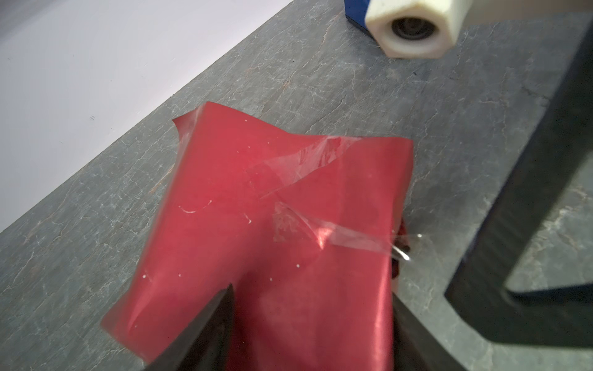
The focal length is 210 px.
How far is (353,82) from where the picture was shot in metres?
0.263

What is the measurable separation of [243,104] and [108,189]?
242 mm

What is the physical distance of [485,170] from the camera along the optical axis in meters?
0.166

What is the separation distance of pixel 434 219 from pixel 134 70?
50.7cm

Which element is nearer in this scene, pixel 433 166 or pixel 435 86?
pixel 433 166

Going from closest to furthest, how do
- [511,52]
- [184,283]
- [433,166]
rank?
[184,283] < [433,166] < [511,52]

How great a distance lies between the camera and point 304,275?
0.090 metres

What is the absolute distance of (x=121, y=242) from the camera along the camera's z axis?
25.6 cm

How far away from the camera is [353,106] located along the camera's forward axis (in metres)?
0.243

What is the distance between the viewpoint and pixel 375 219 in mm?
90

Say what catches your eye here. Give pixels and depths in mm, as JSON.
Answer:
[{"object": "paper", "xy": [225, 209], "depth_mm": 122}]

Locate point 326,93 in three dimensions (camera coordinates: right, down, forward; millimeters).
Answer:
(34, -107, 269)

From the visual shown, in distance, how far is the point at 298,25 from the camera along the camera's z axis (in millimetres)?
385

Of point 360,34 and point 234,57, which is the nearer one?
point 360,34

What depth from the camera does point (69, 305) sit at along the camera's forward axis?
23.4 cm

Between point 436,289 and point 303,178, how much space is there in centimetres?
11.6

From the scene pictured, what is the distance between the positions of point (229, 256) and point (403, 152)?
0.333 ft

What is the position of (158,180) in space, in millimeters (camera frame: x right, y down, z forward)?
(-198, -3, 293)
